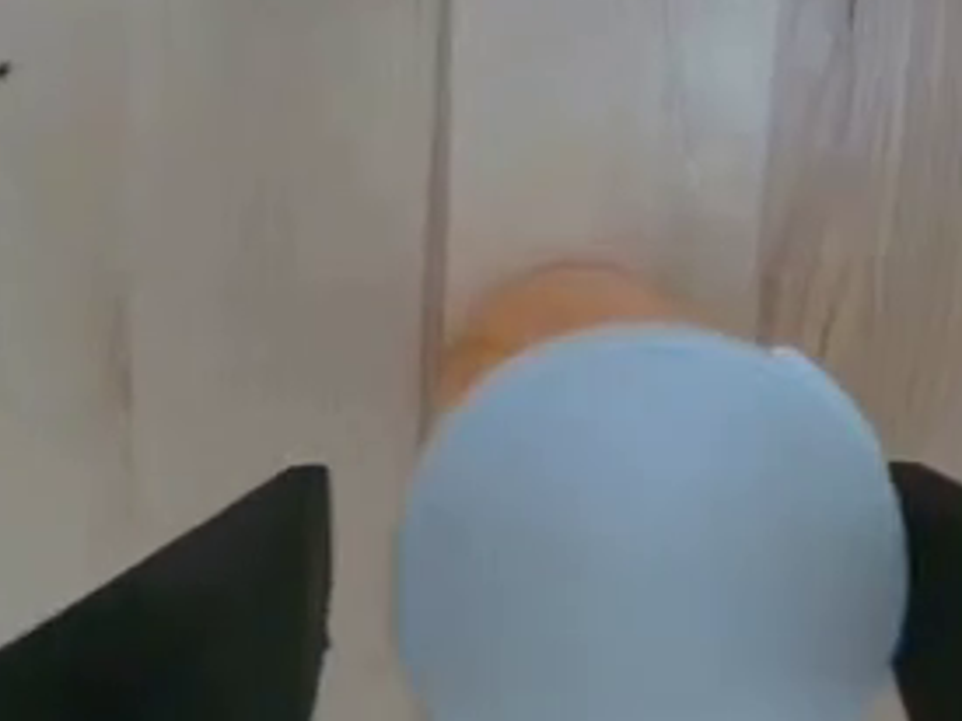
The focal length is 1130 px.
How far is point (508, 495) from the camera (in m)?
0.09
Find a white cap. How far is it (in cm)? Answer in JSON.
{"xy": [652, 568], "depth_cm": 8.7}
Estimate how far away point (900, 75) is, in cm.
14.8
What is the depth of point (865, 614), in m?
0.09
